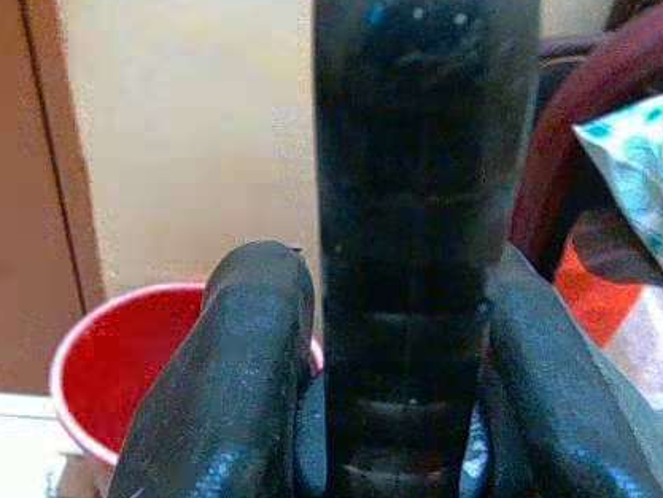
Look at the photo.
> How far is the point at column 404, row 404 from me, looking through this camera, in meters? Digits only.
0.064
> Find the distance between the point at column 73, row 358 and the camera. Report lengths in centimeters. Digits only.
73.5
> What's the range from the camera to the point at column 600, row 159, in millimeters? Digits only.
485
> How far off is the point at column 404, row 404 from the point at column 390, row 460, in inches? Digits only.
0.3
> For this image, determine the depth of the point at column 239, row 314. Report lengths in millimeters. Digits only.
72
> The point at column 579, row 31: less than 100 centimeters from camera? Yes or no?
Yes.
